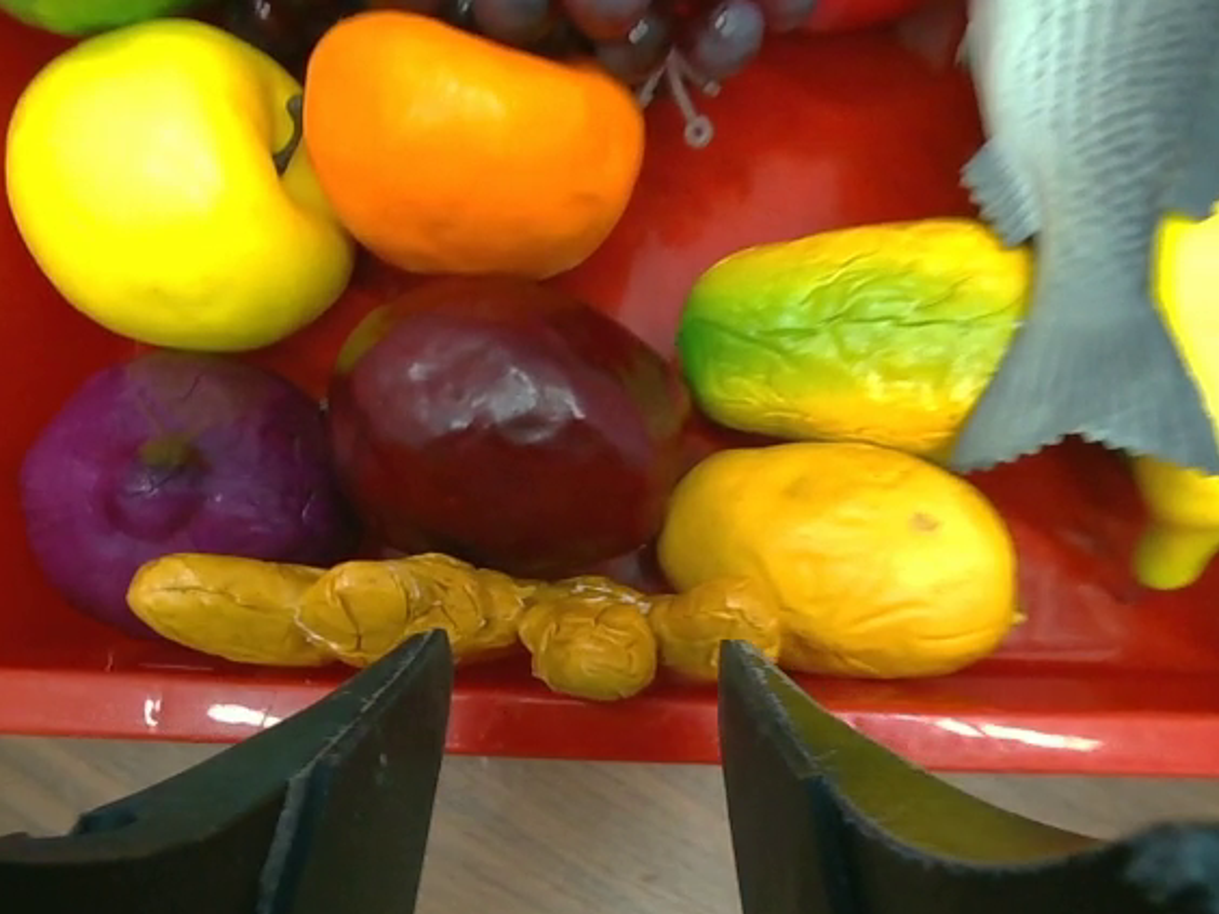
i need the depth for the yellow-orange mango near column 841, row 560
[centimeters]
roughly 18.6 cm

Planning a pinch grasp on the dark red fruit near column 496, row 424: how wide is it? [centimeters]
roughly 7.9 cm

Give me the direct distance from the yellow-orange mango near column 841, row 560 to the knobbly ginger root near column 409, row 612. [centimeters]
roughly 9.3 cm

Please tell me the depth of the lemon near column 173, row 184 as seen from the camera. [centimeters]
roughly 18.6 cm

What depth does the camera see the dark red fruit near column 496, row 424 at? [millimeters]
roughly 171 mm

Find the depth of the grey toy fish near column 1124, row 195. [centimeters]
roughly 18.1 cm

